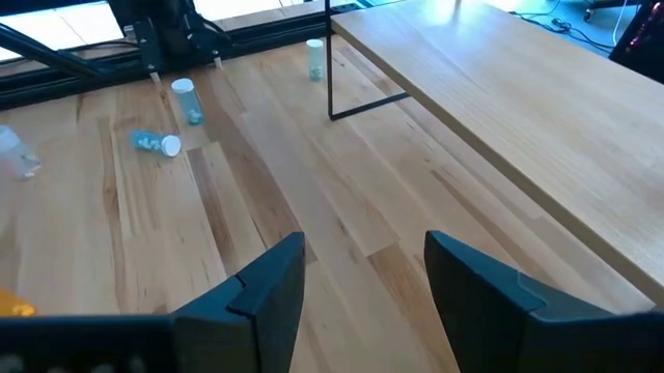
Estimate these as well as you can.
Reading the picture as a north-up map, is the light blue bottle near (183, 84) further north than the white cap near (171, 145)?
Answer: yes
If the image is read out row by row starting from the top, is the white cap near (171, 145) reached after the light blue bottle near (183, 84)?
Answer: yes
